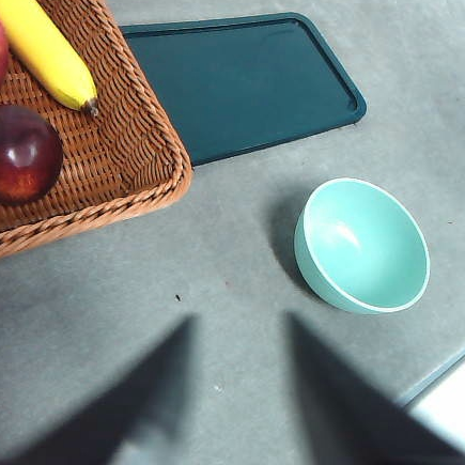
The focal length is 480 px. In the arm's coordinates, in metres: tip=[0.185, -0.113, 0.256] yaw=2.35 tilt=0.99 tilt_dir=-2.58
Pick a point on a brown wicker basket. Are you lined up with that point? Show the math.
Brown wicker basket: pixel (133, 112)
Going straight down, the gripper lands at: (124, 456)
Gap right in the image ≈ -0.033 m
Gap up in the image ≈ 0.235 m
Image right, in the arm's axes = (cos(yaw), sin(yaw)) = (cos(2.35), sin(2.35)) = (-0.703, 0.711)
Image up, in the arm's axes = (-sin(yaw), cos(yaw)) = (-0.711, -0.703)
Move = gap right · image right + gap up · image up = -0.033 · (-0.703, 0.711) + 0.235 · (-0.711, -0.703) = (-0.144, -0.189) m
New position = tip + move = (0.185, -0.113) + (-0.144, -0.189) = (0.041, -0.302) m
Length of the move = √((-0.144)² + (-0.189)²) = 0.238 m
Lined up (within 0.02 m)? 0.238 ≥ 0.02, so no
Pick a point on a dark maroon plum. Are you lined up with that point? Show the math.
Dark maroon plum: pixel (13, 154)
Going straight down, the gripper lands at: (124, 456)
Gap right in the image ≈ -0.100 m
Gap up in the image ≈ 0.156 m
Image right, in the arm's axes = (cos(yaw), sin(yaw)) = (cos(2.35), sin(2.35)) = (-0.703, 0.711)
Image up, in the arm's axes = (-sin(yaw), cos(yaw)) = (-0.711, -0.703)
Move = gap right · image right + gap up · image up = -0.100 · (-0.703, 0.711) + 0.156 · (-0.711, -0.703) = (-0.041, -0.181) m
New position = tip + move = (0.185, -0.113) + (-0.041, -0.181) = (0.144, -0.294) m
Length of the move = √((-0.041)² + (-0.181)²) = 0.186 m
Lined up (within 0.02 m)? 0.186 ≥ 0.02, so no
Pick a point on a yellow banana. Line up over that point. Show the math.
Yellow banana: pixel (31, 29)
Going straight down, the gripper lands at: (124, 456)
Gap right in the image ≈ -0.120 m
Gap up in the image ≈ 0.286 m
Image right, in the arm's axes = (cos(yaw), sin(yaw)) = (cos(2.35), sin(2.35)) = (-0.703, 0.711)
Image up, in the arm's axes = (-sin(yaw), cos(yaw)) = (-0.711, -0.703)
Move = gap right · image right + gap up · image up = -0.120 · (-0.703, 0.711) + 0.286 · (-0.711, -0.703) = (-0.119, -0.286) m
New position = tip + move = (0.185, -0.113) + (-0.119, -0.286) = (0.066, -0.399) m
Length of the move = √((-0.119)² + (-0.286)²) = 0.310 m
Lined up before the move (within 0.02 m)? 0.310 ≥ 0.02, so no
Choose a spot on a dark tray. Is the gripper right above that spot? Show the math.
Dark tray: pixel (234, 80)
Going straight down, the gripper lands at: (124, 456)
Gap right in the image ≈ 0.063 m
Gap up in the image ≈ 0.354 m
Image right, in the arm's axes = (cos(yaw), sin(yaw)) = (cos(2.35), sin(2.35)) = (-0.703, 0.711)
Image up, in the arm's axes = (-sin(yaw), cos(yaw)) = (-0.711, -0.703)
Move = gap right · image right + gap up · image up = 0.063 · (-0.703, 0.711) + 0.354 · (-0.711, -0.703) = (-0.296, -0.204) m
New position = tip + move = (0.185, -0.113) + (-0.296, -0.204) = (-0.111, -0.317) m
Length of the move = √((-0.296)² + (-0.204)²) = 0.359 m
Lined up (within 0.02 m)? 0.359 ≥ 0.02, so no
